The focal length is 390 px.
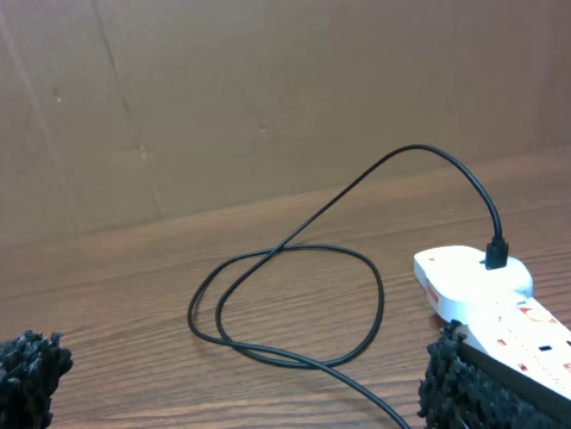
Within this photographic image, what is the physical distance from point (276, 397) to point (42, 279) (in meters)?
0.405

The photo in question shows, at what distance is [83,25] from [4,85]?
6.15 inches

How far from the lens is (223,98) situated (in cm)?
56.7

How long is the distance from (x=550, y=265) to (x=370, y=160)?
0.962 feet

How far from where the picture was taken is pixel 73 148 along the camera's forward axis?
57.8 cm

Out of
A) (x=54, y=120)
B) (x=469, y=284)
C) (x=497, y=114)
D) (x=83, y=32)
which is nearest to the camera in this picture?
(x=469, y=284)

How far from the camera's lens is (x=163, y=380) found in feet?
1.072

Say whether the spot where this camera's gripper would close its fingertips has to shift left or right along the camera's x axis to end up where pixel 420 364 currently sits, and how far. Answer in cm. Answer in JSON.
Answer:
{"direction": "right", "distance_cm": 11.3}

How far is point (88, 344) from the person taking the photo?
38.0cm

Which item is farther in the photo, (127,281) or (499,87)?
(499,87)

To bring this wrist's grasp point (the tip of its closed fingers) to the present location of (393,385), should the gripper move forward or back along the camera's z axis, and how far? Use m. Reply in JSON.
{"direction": "forward", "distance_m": 0.201}

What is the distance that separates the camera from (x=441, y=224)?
483mm

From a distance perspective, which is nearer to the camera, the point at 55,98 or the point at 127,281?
the point at 127,281

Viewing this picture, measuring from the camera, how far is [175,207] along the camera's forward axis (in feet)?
2.073

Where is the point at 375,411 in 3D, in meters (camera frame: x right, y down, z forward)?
(0.062, 0.139, 0.279)

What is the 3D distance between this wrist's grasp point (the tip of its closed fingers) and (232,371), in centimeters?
25.5

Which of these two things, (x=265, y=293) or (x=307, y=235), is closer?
(x=265, y=293)

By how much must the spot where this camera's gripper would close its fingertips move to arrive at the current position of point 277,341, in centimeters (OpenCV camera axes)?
(0.2, 8.0, 25.7)

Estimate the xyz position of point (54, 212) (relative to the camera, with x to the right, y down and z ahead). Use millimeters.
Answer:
(-394, -3, 619)

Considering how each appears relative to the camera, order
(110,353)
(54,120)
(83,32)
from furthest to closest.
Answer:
(54,120) > (83,32) > (110,353)

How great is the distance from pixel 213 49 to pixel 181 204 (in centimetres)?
24.6

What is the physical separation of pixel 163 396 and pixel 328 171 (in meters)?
0.419

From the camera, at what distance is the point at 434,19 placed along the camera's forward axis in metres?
0.547

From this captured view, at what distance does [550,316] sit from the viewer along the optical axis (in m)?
0.309

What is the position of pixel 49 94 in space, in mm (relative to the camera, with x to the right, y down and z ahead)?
(-355, -180, 543)

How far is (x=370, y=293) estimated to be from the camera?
391 mm

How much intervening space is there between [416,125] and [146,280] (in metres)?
0.452
